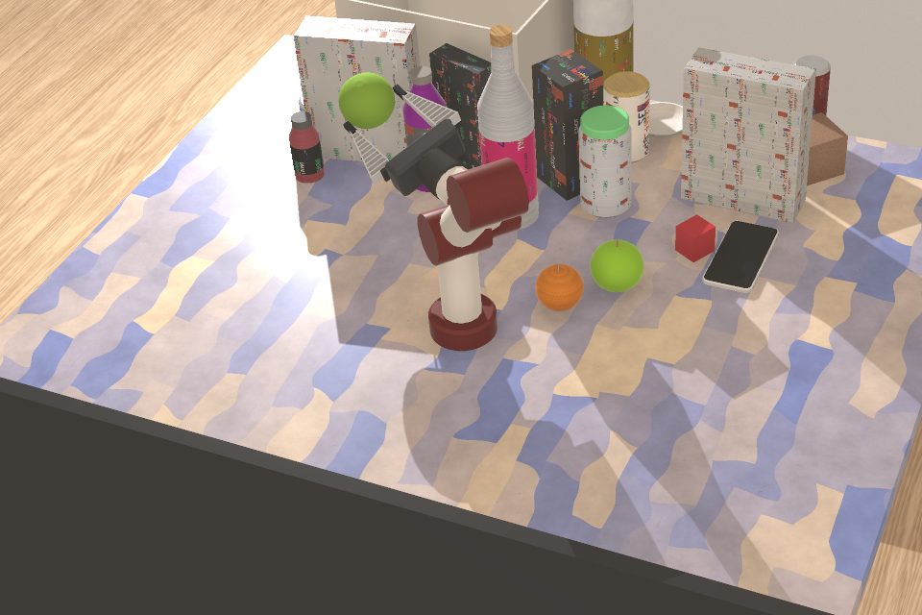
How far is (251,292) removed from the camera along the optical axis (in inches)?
87.99

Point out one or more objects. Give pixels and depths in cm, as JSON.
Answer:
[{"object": "bottle", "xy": [305, 149], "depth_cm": 238.6}]

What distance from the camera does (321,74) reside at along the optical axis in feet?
7.782

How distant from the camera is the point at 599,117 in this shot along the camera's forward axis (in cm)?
223.8

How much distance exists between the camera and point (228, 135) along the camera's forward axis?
8.331 feet

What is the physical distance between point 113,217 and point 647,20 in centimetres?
103.8

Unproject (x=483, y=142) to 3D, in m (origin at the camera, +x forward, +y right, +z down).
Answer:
(2.227, 0.031, -0.225)

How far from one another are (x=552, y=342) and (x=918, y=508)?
3.580 ft

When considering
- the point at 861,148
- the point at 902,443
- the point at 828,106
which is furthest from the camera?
the point at 828,106

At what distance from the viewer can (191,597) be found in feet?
6.294

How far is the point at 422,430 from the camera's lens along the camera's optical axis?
2.005 metres

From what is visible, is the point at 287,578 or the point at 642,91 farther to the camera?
the point at 642,91

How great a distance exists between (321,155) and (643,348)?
24.13 inches

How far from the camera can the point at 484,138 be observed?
7.284 ft

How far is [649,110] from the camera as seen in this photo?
248.8 centimetres

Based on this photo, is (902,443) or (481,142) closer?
(902,443)

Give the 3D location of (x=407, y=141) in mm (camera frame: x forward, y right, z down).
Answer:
(2350, -77, -239)

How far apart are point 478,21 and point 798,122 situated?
61.0 cm
